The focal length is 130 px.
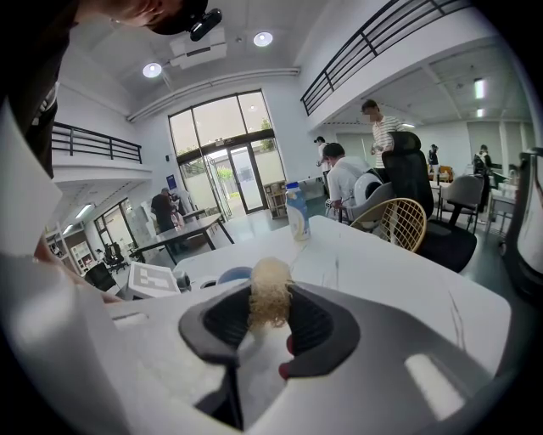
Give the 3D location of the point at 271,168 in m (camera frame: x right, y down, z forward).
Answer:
(-0.058, -1.768, 4.472)

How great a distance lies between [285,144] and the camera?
13.248ft

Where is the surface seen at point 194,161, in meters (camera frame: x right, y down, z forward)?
(-2.748, -1.993, 3.911)

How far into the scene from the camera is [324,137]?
13.589ft

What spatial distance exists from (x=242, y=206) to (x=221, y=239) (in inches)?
77.44

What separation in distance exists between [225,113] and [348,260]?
212.48 inches

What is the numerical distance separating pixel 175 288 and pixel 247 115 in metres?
5.278

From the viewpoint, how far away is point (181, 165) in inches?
151.51

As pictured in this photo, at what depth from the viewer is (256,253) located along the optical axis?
1.411ft

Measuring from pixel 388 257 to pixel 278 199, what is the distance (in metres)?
3.106

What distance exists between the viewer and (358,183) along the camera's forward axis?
865 millimetres

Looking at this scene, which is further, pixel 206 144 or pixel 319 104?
pixel 206 144

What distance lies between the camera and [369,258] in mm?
256

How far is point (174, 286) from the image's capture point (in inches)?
5.30

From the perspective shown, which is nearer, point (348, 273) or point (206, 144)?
point (348, 273)

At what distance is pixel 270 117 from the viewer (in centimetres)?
384.2

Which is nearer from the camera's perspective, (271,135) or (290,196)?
(290,196)
